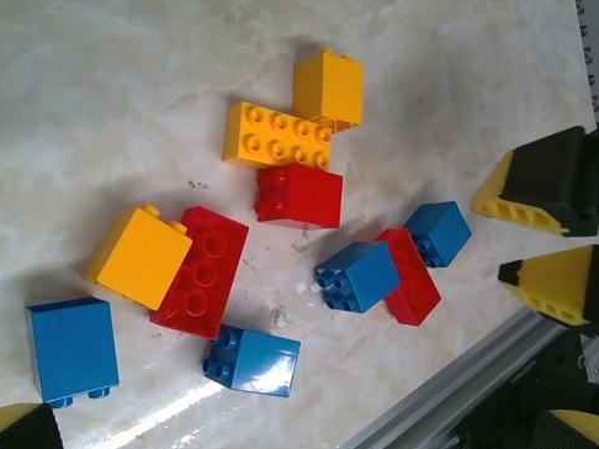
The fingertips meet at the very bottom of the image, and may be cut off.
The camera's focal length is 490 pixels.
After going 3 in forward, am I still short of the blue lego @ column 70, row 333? Yes.
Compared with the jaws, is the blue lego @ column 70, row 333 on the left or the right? Left.
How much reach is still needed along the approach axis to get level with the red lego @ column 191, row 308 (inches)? 5.6 in.
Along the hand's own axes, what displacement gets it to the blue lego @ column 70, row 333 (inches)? Left: 3.8 in, down: 1.9 in, forward: 4.0 in.
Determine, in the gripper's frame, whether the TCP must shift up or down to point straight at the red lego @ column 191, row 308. Down.
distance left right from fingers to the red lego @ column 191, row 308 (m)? Left: 0.053 m.
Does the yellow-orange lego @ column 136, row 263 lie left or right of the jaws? Left.
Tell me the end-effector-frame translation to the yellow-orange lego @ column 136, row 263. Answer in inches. Left: 2.9 in, down: 1.2 in, forward: 5.1 in.
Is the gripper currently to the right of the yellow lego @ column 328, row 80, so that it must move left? No.
